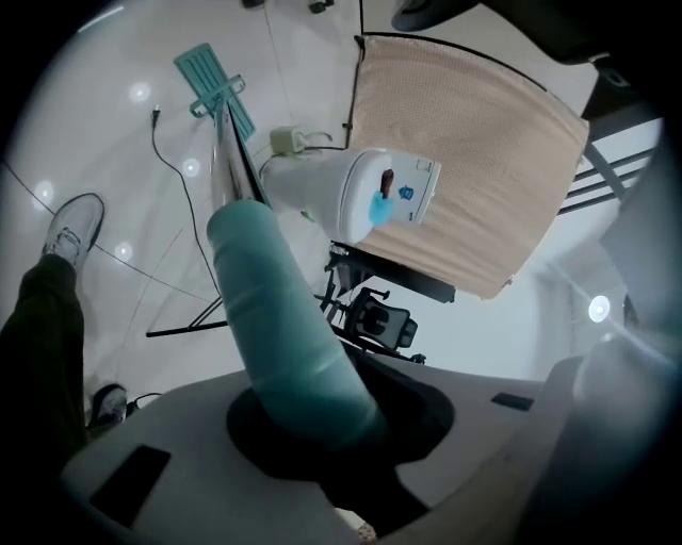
Operator: If I'm looking through this camera, how far away is the point at (330, 226) in centimeters? A rough figure will do. Use a full sentence.
Robot: From where the picture was taken, the point at (330, 226) is about 50 centimetres away.
Operator: Find the depth of the point at (484, 256). (in centimeters) A rough figure will do. Use a full sentence.
Robot: Relative to the camera, the point at (484, 256) sits at a depth of 126 centimetres.
Operator: What depth would a depth sensor at the camera report for the point at (480, 208) in centimeters? A rough figure will do. Use a full sentence.
Robot: Seen from the camera, the point at (480, 208) lies at a depth of 105 centimetres.
Operator: How far away from the viewer does the point at (318, 233) sit in centimeters? A rough figure will do. Use a full sentence.
Robot: From the viewpoint of this photo, the point at (318, 233) is 131 centimetres away.
Operator: depth from camera for the point at (403, 278)
(in centimeters) A rough figure will do. Use a full sentence.
Robot: The camera is separated from the point at (403, 278) by 166 centimetres.
